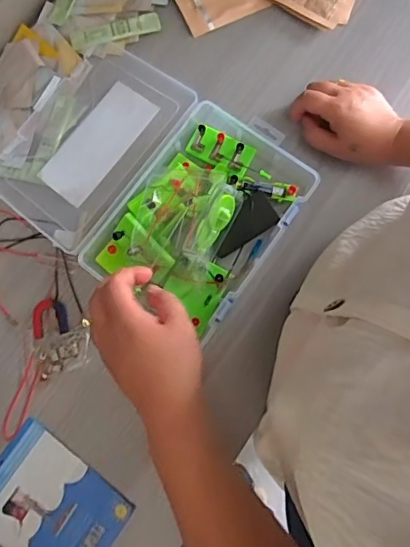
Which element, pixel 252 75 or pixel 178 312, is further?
pixel 252 75

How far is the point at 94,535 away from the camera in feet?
1.781

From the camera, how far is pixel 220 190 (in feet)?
1.695

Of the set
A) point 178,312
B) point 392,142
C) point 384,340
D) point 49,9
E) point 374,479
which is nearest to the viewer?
point 374,479

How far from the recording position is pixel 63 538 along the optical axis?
0.546 metres

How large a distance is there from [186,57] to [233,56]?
2.28 inches

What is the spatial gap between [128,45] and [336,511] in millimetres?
524

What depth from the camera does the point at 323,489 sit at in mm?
266

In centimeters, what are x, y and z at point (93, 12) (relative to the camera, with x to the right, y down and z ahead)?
(-14.0, -32.7, 56.8)

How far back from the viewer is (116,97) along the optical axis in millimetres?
569

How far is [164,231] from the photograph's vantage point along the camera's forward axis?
0.545 m

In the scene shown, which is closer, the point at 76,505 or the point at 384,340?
the point at 384,340

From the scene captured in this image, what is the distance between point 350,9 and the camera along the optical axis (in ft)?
1.871

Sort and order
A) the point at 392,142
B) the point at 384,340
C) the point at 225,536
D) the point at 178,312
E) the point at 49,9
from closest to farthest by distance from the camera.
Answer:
the point at 384,340 < the point at 225,536 < the point at 178,312 < the point at 392,142 < the point at 49,9

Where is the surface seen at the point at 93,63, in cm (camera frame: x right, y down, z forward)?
(-13.8, -26.1, 57.6)

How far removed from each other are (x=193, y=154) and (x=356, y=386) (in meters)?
0.370

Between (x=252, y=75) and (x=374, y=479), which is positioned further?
(x=252, y=75)

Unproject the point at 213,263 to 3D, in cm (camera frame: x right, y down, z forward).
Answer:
(0.7, -1.7, 55.0)

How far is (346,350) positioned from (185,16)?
482 millimetres

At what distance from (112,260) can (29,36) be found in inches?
11.71

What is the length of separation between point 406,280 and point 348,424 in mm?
81

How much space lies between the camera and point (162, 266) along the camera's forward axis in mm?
528

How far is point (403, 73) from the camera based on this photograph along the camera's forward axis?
588 millimetres
